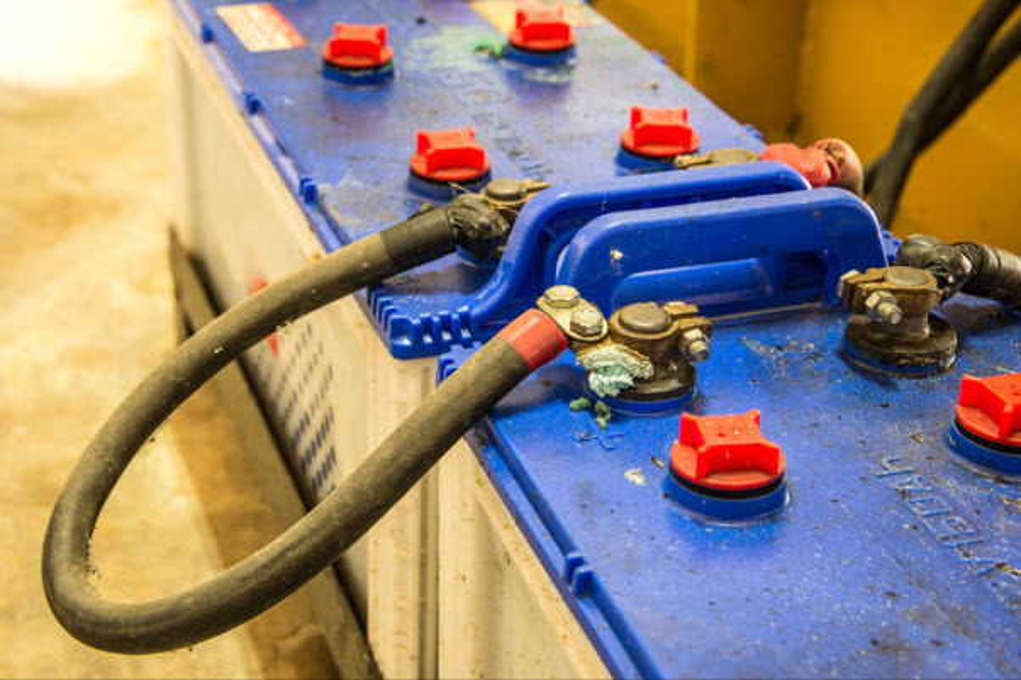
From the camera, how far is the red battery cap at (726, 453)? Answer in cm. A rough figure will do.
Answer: about 61 centimeters
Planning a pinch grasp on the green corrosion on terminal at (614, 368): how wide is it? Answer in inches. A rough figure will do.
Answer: about 1 inch
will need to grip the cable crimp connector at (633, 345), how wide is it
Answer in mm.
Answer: about 35 millimeters
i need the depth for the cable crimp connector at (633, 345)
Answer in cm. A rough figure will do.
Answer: about 65 centimeters
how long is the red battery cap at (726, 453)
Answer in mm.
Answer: about 37 millimeters
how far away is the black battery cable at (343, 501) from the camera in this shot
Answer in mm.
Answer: about 609 millimeters
